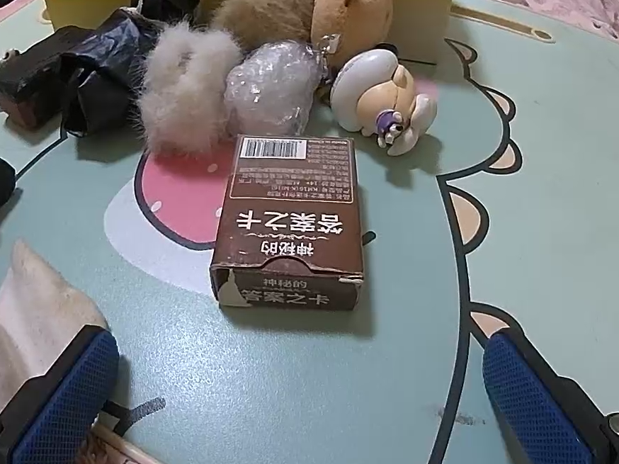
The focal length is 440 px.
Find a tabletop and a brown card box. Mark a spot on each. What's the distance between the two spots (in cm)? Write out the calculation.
Tabletop: pixel (584, 173), depth ≈ 16.1 cm
Brown card box: pixel (291, 221), depth ≈ 11.7 cm
Offset across the image ≈ 12.9 cm
Depth offset = 16.1 − 11.7 = 4.4 cm
Straight-line distance = √(offset across the image² + depth offset²) = √(12.9² + 4.4²) = 13.6 cm
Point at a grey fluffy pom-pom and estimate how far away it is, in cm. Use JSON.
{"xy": [183, 86], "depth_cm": 14.5}
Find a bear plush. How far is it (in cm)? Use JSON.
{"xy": [350, 6], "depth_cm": 14.7}
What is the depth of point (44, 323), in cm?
10.6
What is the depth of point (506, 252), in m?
0.134
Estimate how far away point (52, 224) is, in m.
0.141
